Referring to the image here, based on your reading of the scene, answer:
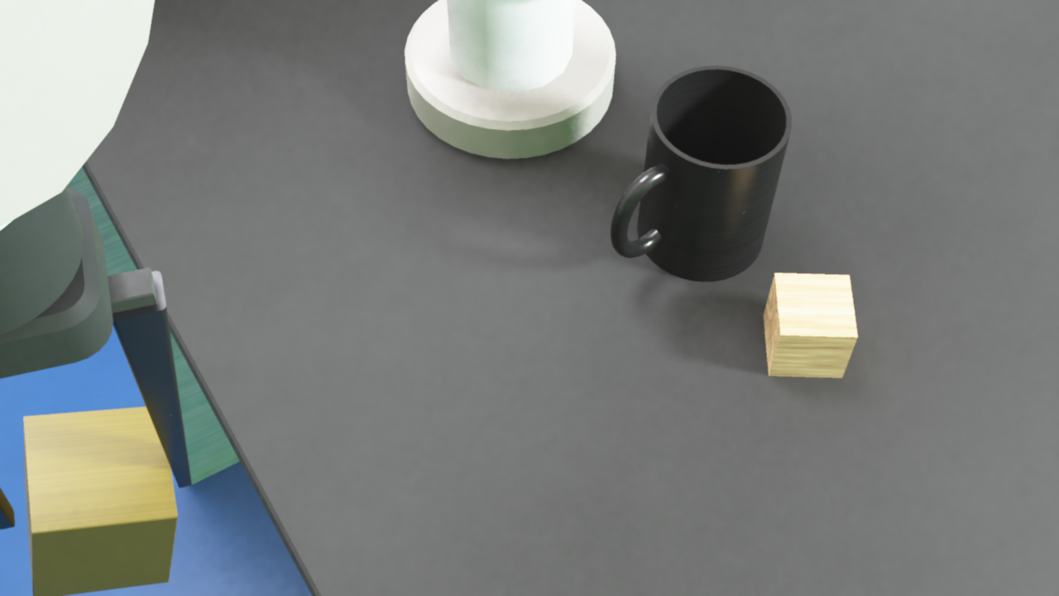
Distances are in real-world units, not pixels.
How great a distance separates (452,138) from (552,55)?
8.3 cm

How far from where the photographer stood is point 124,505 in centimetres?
49.6

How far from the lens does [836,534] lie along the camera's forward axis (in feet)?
2.34

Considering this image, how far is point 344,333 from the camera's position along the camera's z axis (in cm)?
78.6

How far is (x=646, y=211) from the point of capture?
0.80m

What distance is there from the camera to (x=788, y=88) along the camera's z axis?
0.91 m

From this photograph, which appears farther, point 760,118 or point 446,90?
point 446,90

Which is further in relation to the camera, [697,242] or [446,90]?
[446,90]

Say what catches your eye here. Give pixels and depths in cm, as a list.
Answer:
- mug (702, 198): 74.8 cm
- block (809, 325): 74.1 cm

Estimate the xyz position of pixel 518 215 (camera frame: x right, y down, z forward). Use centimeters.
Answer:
(-0.7, -5.2, 83.9)

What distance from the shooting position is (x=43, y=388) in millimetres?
1646

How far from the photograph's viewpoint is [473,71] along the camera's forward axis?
849mm

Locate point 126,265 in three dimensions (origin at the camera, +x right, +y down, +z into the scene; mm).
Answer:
(-375, -30, 1238)

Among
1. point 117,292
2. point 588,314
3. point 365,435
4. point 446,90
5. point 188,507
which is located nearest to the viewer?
point 117,292

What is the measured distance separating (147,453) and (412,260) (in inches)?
12.80

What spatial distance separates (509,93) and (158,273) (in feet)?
1.46

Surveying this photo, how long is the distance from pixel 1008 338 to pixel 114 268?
0.80 m

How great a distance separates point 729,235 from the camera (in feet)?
2.54
